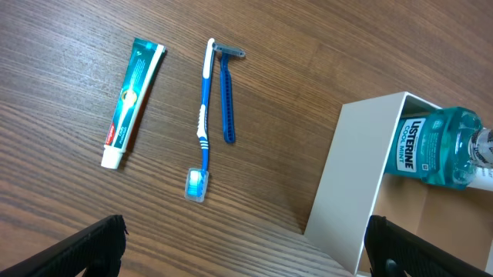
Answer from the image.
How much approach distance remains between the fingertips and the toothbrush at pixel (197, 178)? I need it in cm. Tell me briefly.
Close to 16.3 centimetres.

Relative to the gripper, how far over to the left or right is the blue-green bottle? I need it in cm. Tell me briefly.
17.7 centimetres to the right or so.

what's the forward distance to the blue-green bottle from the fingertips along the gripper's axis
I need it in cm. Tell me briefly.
Around 12.9 centimetres to go.

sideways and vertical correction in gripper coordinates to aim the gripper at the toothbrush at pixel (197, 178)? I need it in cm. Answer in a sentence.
The gripper should go 5.5 centimetres to the left and 9.1 centimetres down.

